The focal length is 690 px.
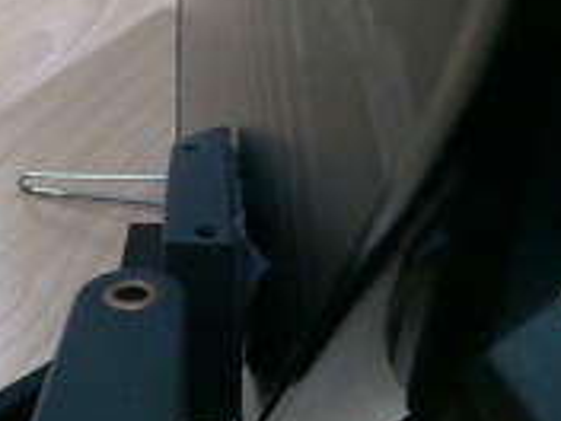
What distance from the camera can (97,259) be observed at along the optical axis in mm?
305

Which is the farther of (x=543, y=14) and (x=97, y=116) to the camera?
(x=97, y=116)

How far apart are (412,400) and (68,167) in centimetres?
27.6

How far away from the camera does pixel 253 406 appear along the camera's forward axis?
9.5 cm

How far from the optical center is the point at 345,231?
64 millimetres

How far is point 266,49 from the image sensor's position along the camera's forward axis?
3.60 inches

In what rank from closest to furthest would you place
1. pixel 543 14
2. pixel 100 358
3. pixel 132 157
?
pixel 543 14, pixel 100 358, pixel 132 157

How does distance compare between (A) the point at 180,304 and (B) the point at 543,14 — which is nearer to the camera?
(B) the point at 543,14

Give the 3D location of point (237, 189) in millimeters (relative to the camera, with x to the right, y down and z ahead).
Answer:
(-7, -3, 104)

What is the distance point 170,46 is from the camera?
0.386 metres

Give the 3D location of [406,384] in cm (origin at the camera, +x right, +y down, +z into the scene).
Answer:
(1.2, 1.7, 6.9)

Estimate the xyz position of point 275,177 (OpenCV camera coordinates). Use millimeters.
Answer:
(-1, -4, 87)

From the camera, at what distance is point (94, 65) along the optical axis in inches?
13.99

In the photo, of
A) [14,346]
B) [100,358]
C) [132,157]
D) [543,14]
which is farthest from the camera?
[132,157]

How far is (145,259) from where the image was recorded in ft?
0.307

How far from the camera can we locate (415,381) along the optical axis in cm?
6.8

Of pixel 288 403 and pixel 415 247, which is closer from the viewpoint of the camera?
pixel 415 247

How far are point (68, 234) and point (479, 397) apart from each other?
0.855 feet

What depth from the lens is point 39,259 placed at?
292 millimetres

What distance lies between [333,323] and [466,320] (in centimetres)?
1.4

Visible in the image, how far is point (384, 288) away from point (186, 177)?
0.145ft

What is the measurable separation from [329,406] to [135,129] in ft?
0.950
